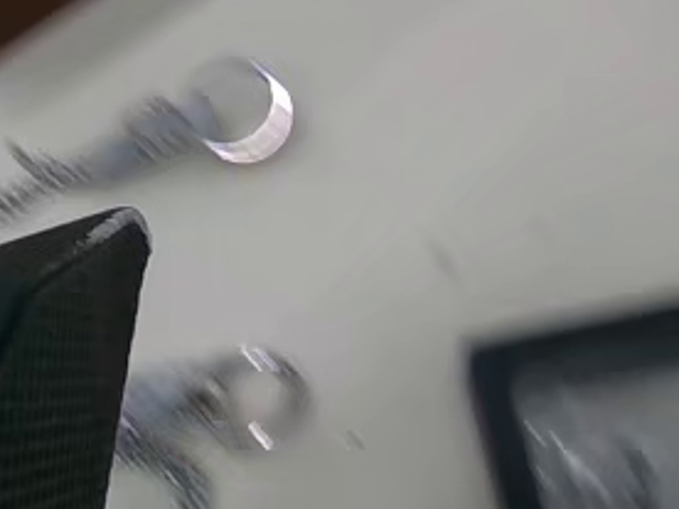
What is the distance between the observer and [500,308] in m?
0.192

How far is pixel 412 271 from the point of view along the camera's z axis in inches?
7.78

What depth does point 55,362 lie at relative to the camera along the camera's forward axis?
80 mm

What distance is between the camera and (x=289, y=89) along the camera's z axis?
226 mm

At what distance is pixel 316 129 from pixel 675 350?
0.095 m

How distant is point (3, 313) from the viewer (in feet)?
0.243

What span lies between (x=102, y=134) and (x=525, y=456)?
12.4 cm

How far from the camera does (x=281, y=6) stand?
24.1 cm

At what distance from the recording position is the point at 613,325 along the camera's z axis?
163 mm

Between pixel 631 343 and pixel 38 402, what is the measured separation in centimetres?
11.3

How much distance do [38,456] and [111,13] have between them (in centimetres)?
18.8

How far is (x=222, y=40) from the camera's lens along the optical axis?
0.777ft

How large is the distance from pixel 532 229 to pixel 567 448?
0.175 ft

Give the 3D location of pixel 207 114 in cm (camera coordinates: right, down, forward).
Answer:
(-3.0, -3.3, 22.4)

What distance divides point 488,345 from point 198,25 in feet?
0.397

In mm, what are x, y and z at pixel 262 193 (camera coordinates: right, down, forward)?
(-17, -13, 211)

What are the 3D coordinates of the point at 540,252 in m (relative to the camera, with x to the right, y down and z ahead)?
(0.041, 0.000, 0.198)

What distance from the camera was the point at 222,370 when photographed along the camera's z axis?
0.190 meters
